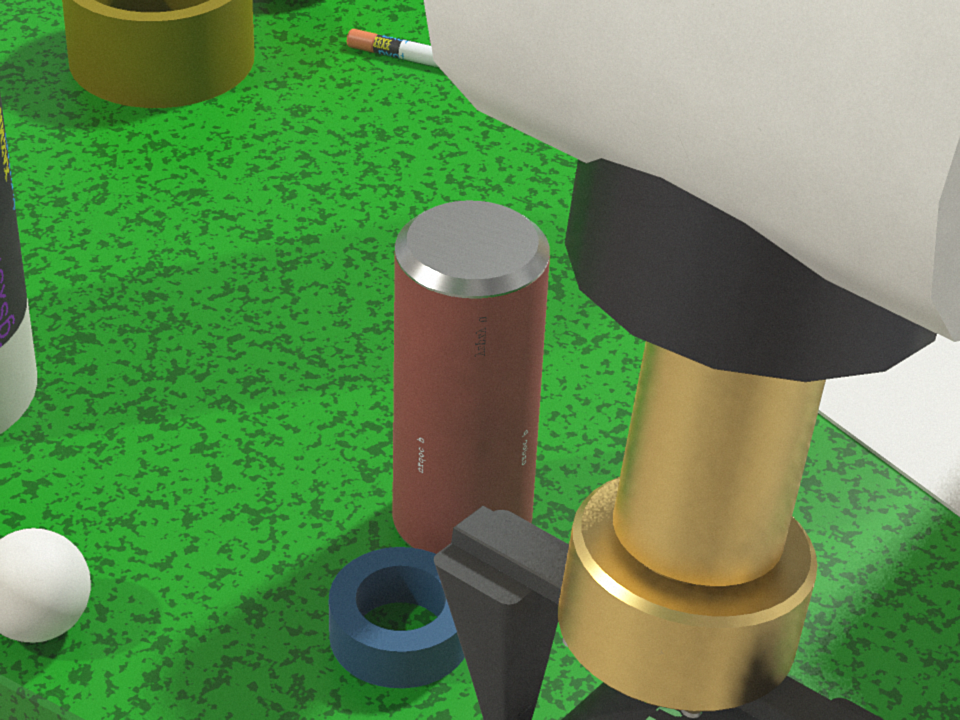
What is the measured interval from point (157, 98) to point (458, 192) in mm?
158

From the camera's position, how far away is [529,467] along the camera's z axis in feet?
2.55

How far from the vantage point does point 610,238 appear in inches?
16.94

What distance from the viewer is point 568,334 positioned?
2.955ft

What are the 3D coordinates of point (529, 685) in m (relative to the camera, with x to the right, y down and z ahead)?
(0.013, 0.085, 0.558)

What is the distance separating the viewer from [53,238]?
94.1 cm

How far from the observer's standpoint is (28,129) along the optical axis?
1.01 m

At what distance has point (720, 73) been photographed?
378 mm

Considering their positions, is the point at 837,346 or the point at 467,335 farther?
the point at 467,335

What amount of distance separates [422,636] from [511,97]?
1.151 feet

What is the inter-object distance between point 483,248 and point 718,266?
312mm

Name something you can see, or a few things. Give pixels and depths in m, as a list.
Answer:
- ball (40, 585): 0.732 m

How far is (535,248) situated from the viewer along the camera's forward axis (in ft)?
2.37

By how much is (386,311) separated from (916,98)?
56.5 cm

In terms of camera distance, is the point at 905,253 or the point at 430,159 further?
the point at 430,159

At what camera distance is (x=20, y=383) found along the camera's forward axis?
0.84 m

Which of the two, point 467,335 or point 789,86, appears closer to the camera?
point 789,86

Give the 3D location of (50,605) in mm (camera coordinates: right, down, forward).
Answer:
(-148, 85, 734)
